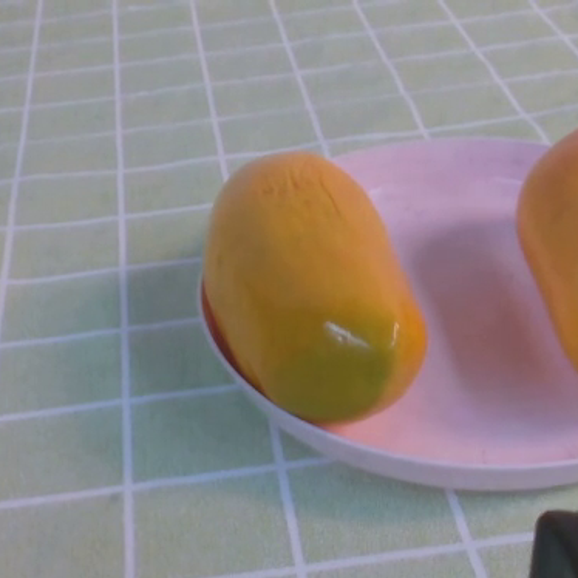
- left or right: which way does the fruit seen at <316, 312> go to reach the pink plate seen at <496, 413>? Answer in JSON.
- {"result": "right"}
- To get to the pink plate seen at <496, 413>, does the fruit seen at <316, 312> need to travel up or down in the frame? Answer in JSON.
- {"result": "down"}
- Would the robot find the fruit seen at <316, 312> too wide for its fingers, which open to 3 centimeters? Answer in JSON.
- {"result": true}
